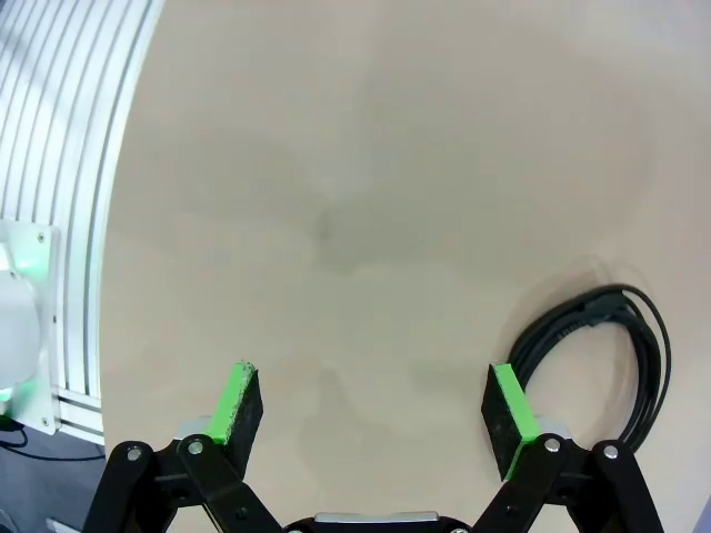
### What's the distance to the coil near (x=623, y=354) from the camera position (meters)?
0.238 m

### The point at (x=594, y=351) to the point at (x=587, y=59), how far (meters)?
0.207 m

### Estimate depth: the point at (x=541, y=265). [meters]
0.228 m

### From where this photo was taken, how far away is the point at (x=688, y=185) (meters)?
0.235 m

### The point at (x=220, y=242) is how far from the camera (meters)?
0.214 m

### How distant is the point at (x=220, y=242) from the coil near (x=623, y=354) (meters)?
0.278 m

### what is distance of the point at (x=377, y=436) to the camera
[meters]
0.228 m

